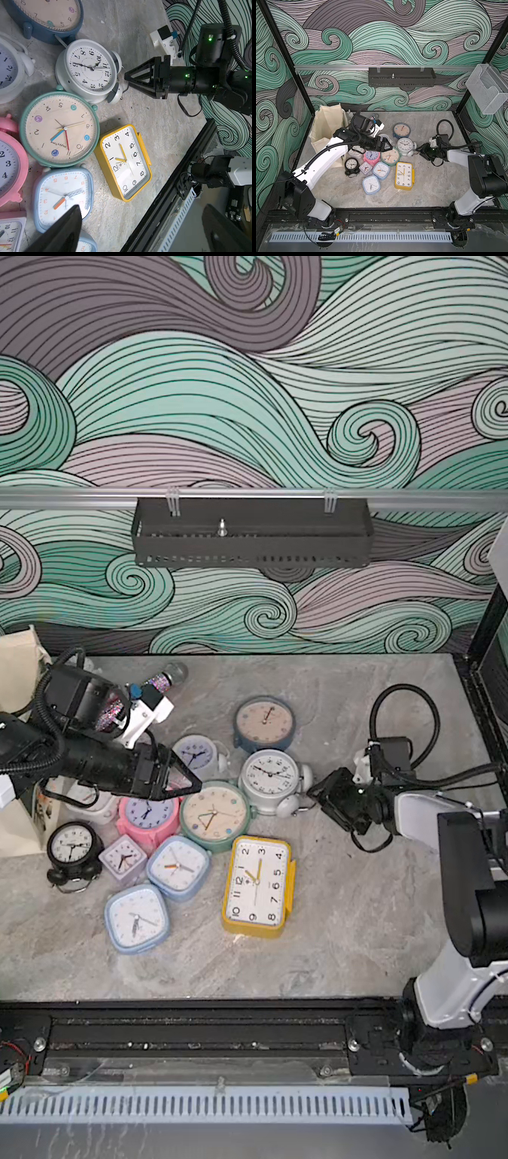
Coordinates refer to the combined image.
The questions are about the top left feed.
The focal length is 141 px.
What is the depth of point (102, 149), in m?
0.294
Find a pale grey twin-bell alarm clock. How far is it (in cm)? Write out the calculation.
Pixel: (87, 69)
Edges: (79, 95), (104, 47)
Apparent size = √((104 − 79)² + (95 − 47)²) = 54 px
Real size ≈ 11.2 cm
Distance = focal length × real size ÷ apparent size = 141 × 11.2 ÷ 54 = 29.2 cm
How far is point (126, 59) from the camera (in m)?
0.395
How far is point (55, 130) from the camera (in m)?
0.246
